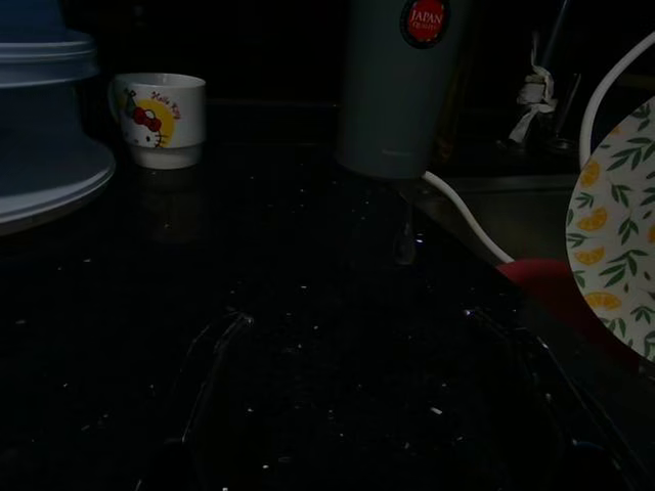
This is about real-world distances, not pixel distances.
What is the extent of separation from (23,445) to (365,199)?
320mm

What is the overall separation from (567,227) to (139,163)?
1.275 ft

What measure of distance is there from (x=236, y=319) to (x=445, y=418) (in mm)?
134

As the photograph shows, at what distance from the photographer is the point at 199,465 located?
66 millimetres

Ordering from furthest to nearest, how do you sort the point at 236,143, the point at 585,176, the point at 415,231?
the point at 236,143 → the point at 415,231 → the point at 585,176

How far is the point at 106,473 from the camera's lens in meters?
0.154

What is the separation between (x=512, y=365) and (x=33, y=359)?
0.209 m

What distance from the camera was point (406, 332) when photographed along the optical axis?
241 mm

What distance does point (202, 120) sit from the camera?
1.382 ft

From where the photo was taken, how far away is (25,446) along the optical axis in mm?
159

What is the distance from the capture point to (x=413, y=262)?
1.033ft

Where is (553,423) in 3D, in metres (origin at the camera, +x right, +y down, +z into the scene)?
(0.038, 0.030, 0.071)

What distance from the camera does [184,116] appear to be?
0.397 meters

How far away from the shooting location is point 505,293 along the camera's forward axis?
290 millimetres

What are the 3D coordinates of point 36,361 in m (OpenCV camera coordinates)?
(-0.138, 0.053, 0.195)

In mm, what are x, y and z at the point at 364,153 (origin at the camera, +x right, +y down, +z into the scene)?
(36, -102, 456)

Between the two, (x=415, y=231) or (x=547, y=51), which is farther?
(x=547, y=51)

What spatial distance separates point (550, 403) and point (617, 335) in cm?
25.4

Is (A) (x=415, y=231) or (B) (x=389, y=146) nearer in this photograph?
(A) (x=415, y=231)

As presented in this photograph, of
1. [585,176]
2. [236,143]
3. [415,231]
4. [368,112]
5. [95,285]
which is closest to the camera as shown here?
[95,285]

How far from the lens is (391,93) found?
0.419m

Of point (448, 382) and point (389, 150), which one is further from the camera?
point (389, 150)

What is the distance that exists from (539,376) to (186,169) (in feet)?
1.334
